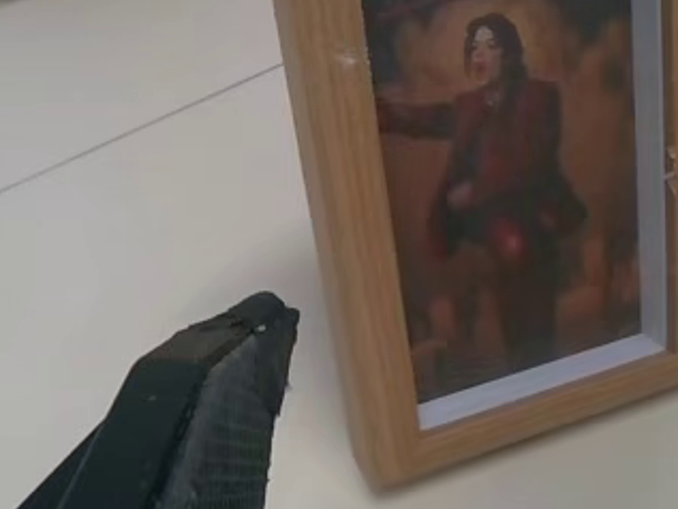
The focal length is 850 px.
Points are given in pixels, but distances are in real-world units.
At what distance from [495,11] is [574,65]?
0.028 meters

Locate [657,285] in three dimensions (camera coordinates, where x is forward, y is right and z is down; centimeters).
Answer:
(24.4, 9.5, 0.9)

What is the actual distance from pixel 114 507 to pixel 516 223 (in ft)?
0.573

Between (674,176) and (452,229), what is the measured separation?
6.6 centimetres

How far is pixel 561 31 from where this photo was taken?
0.686 ft

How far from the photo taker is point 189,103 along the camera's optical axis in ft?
1.291

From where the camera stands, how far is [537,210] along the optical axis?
0.226 m

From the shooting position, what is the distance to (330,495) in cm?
24.1

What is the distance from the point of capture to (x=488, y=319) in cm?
23.4

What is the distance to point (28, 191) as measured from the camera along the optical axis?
34.7 cm

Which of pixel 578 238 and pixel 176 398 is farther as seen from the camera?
pixel 578 238

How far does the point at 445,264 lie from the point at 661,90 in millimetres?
75

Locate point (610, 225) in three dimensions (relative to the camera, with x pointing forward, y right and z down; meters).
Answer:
(0.235, 0.078, -0.008)

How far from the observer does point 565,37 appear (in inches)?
8.27

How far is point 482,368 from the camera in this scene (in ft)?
0.788

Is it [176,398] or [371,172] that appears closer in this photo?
[176,398]

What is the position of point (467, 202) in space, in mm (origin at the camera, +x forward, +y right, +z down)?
(218, 34, -14)

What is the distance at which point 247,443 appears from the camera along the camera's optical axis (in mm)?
88

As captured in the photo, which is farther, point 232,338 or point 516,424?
point 516,424

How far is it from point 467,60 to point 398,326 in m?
0.068

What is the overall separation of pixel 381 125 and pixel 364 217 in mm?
22
